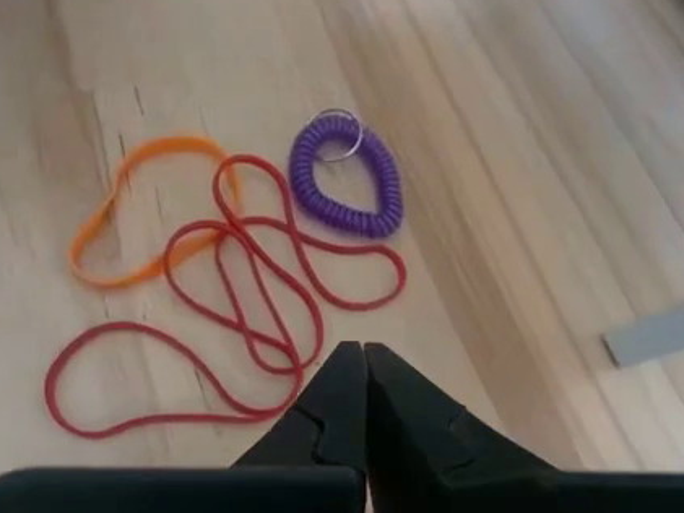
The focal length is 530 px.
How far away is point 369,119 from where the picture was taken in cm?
23.6

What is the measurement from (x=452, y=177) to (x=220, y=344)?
12.6cm

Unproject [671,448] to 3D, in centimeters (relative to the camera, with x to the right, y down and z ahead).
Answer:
(13.0, 7.6, 21.0)

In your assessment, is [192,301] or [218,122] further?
[218,122]

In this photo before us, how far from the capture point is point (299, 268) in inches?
7.68

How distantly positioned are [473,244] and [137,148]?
5.50 inches

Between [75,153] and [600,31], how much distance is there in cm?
29.7

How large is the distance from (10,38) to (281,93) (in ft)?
0.353

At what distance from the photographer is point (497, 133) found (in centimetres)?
25.7

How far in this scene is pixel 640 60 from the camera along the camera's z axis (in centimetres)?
31.9

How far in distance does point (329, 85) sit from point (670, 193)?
18.3 cm

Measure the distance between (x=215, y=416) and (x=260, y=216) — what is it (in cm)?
7.5

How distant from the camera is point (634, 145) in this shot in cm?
28.3

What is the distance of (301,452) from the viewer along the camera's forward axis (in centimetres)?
6.1

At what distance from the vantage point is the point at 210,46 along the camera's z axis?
228mm

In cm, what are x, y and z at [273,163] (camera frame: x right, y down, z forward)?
(-2.8, -3.7, 21.2)

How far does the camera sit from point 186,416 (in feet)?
0.530

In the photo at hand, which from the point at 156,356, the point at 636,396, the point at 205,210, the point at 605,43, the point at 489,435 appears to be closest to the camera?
the point at 489,435

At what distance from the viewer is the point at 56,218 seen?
6.93 inches

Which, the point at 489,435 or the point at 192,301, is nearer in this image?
the point at 489,435

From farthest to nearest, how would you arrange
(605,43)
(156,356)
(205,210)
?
(605,43), (205,210), (156,356)

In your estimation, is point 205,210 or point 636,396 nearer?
point 205,210

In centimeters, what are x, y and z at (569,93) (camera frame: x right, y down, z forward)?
(12.0, -8.6, 28.5)
